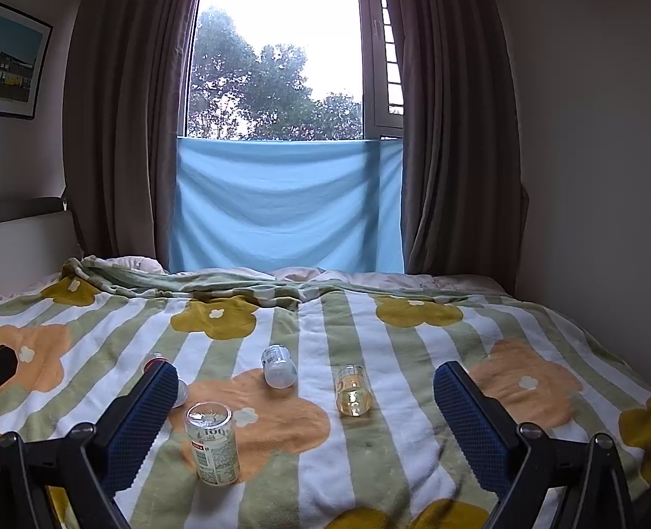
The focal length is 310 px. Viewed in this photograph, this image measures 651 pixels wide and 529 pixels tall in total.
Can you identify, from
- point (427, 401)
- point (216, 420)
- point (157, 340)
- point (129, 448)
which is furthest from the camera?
point (157, 340)

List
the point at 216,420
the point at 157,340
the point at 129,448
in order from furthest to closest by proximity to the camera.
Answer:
the point at 157,340, the point at 216,420, the point at 129,448

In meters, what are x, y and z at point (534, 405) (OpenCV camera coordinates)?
(0.400, 0.257, 0.438)

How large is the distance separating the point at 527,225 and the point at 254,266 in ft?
4.141

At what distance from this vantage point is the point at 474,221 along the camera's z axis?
125.6 cm

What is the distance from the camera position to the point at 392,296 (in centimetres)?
94.4

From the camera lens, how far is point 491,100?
1098 millimetres

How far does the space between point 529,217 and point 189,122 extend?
1613 mm

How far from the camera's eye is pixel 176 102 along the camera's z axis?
3.498 feet

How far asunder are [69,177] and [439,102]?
5.433 ft

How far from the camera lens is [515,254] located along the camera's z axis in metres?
1.211

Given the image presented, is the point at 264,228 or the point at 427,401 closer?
the point at 427,401

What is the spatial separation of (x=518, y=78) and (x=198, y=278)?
1592 millimetres

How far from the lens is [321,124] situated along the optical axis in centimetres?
133.6

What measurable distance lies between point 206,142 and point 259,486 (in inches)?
52.82

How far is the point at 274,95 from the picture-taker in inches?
50.27

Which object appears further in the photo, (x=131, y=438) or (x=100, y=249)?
(x=100, y=249)

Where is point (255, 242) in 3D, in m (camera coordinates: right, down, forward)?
(-0.316, -0.102, 1.376)

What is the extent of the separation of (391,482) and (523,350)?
476 mm

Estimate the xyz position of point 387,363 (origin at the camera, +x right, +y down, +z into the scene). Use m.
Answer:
(0.135, 0.210, 0.629)

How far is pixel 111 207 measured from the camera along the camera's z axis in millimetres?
1078

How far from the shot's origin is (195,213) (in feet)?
4.350

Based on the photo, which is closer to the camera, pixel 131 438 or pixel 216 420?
pixel 131 438
